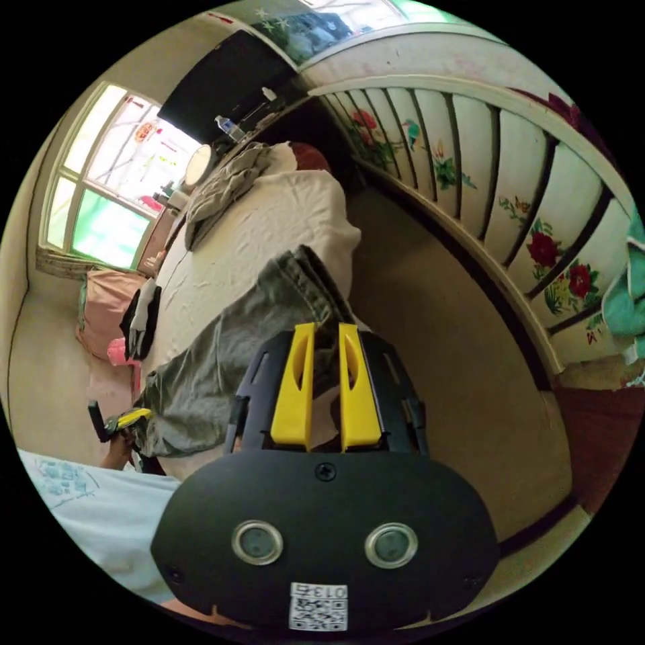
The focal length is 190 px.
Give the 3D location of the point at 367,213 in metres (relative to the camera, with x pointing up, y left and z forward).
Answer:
(0.895, -0.346, 1.304)

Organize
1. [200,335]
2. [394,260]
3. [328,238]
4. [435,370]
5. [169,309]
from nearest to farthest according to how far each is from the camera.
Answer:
[328,238]
[200,335]
[169,309]
[435,370]
[394,260]

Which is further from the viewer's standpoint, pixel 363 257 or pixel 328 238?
pixel 363 257

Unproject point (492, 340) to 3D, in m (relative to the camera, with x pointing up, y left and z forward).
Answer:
(-0.070, -0.850, 0.718)

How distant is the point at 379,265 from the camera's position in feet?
3.818

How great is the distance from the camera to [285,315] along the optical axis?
0.225 metres

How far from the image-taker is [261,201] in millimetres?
383

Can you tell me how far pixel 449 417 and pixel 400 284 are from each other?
31.14 inches

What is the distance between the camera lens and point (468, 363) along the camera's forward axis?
30.10 inches

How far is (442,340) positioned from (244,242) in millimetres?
976

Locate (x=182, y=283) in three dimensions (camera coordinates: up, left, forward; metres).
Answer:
(0.158, 0.510, 0.558)

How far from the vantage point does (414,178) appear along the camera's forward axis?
64.7 centimetres

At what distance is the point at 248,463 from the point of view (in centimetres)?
4.5

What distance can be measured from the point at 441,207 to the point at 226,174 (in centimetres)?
85.9

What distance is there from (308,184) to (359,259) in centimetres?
101.3

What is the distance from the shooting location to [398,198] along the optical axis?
106.4 cm

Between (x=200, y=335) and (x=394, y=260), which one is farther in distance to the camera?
(x=394, y=260)

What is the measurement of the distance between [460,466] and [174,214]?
2.617 m

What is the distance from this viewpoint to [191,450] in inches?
11.55

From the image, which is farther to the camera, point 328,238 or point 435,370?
point 435,370

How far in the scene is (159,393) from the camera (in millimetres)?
380

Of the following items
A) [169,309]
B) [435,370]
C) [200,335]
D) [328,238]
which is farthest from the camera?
[435,370]

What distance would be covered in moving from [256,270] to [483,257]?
806 mm
